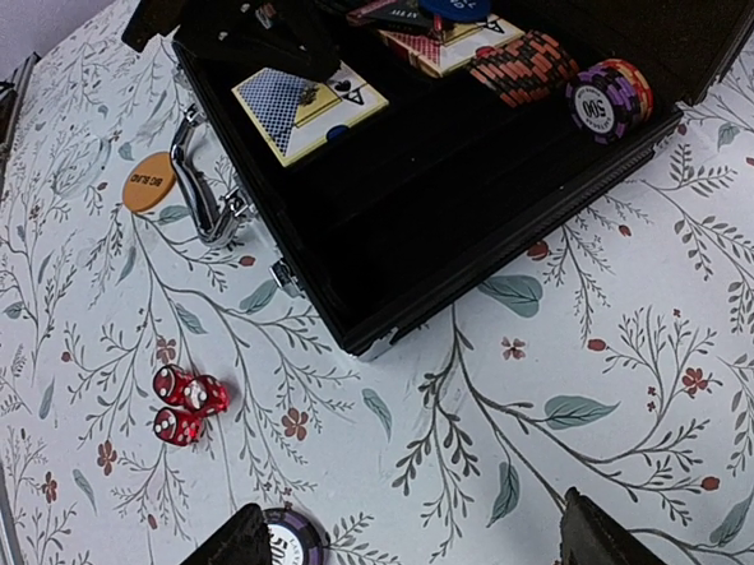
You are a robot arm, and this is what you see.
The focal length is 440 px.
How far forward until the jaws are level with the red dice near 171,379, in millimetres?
Approximately 91mm

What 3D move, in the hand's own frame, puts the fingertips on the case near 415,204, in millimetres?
Right 2mm, then up 44mm, then forward 139mm

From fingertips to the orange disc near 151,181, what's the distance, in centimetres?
Approximately 27.3cm

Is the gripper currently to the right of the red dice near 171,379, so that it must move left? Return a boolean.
True

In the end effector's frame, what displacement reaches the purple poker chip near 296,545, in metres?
Left 0.049m, then down 0.074m, then forward 0.040m

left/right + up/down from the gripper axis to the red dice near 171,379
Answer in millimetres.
Left 116mm, then down 25mm

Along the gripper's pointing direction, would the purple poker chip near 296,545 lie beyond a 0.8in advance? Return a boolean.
True

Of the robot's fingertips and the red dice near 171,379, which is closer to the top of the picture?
The red dice near 171,379

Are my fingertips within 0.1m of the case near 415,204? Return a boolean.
False

